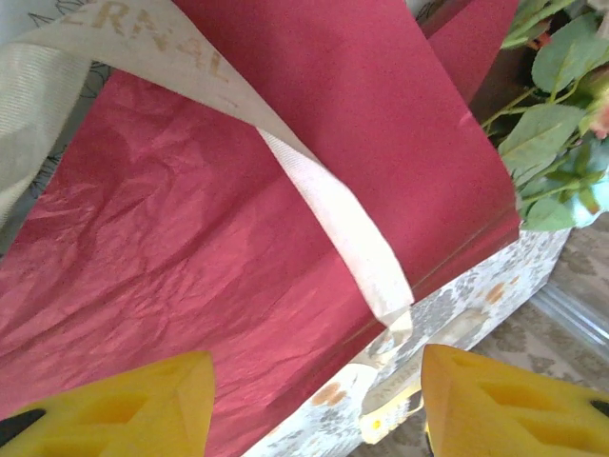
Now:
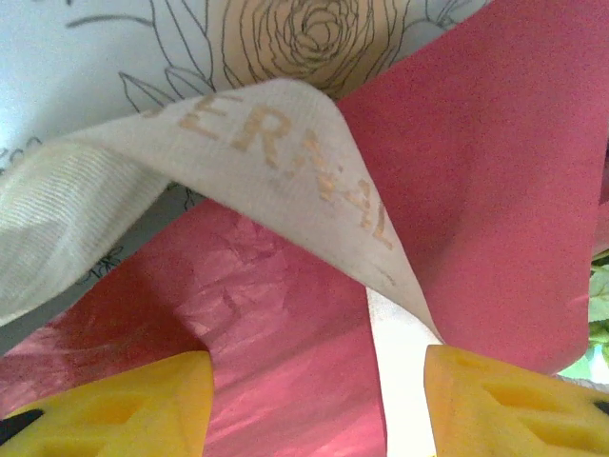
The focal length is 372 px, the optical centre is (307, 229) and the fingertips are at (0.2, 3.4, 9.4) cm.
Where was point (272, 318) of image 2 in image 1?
[201, 173]
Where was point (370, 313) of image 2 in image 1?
[279, 161]
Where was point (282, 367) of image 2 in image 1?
[234, 219]
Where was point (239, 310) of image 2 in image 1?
[172, 170]
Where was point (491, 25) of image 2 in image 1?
out of view
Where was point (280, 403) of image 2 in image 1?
[248, 255]
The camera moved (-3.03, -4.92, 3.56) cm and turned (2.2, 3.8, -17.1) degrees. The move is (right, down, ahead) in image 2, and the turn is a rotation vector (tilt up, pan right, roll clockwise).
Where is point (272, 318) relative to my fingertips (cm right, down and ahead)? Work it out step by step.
Match in image 1: (201, 173)
Lens distortion: small
With the camera's turn undone = (201, 173) rotated by (-2.2, -3.8, 17.1) degrees = (194, 154)
Disparity in y = 154 - 318 = -164 px
Pixels from centre = 154 - 229 = -75 px
Depth = (focal length * move down - pixels from centre * move ahead) / disparity = (372 * (-4.92) - (-75) * 3.56) / (-164) = (-1830.24 - (-267)) / (-164) = -1563.24 / (-164) = 9.5 cm
Right of the camera = (x - centre x) * depth / focal length = (272 - 307) * 9.5 / 372 = -0.9 cm
Down from the camera = (y - centre y) * depth / focal length = (318 - 229) * 9.5 / 372 = 2.3 cm
Offset = (right, down, depth) - fingertips = (-0.9, 2.3, 9.5) - (0.2, 3.4, 9.4) = (-1.1, -1.1, 0.1) cm
If I closed now, would that point be between the fingertips? maybe
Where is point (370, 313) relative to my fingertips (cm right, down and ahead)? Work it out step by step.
Match in image 1: (279, 161)
Lens distortion: small
With the camera's turn undone = (279, 161) rotated by (-2.2, -3.8, 17.1) degrees = (274, 166)
Disparity in y = 166 - 313 = -147 px
Pixels from centre = 166 - 229 = -63 px
Depth = (focal length * move down - pixels from centre * move ahead) / disparity = (372 * (-4.92) - (-63) * 3.56) / (-147) = (-1830.24 - (-224.28)) / (-147) = -1605.96 / (-147) = 10.9 cm
Right of the camera = (x - centre x) * depth / focal length = (370 - 307) * 10.9 / 372 = 1.8 cm
Down from the camera = (y - centre y) * depth / focal length = (313 - 229) * 10.9 / 372 = 2.5 cm
Offset = (right, down, depth) - fingertips = (1.8, 2.5, 10.9) - (0.2, 3.4, 9.4) = (1.6, -0.9, 1.5) cm
If I closed now, would that point be between the fingertips? no
